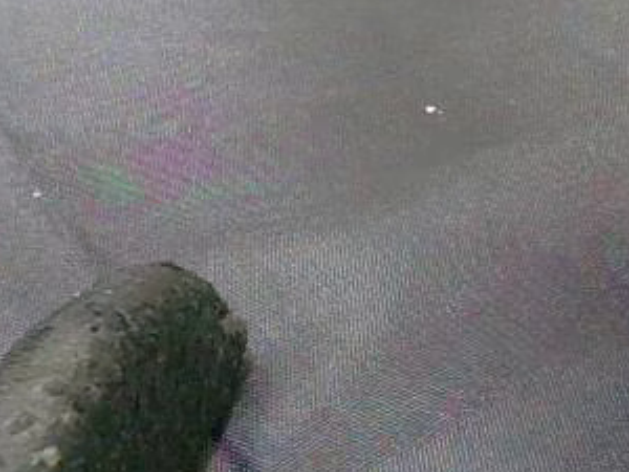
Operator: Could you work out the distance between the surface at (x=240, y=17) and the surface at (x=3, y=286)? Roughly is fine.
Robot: about 6 cm
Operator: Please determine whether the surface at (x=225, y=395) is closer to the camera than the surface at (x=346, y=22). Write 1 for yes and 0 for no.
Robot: 1
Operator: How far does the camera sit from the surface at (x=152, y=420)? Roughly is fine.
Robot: about 8 cm
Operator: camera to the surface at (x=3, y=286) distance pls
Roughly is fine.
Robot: about 12 cm
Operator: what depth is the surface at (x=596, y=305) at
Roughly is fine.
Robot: about 11 cm
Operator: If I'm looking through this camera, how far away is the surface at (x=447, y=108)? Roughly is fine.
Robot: about 13 cm
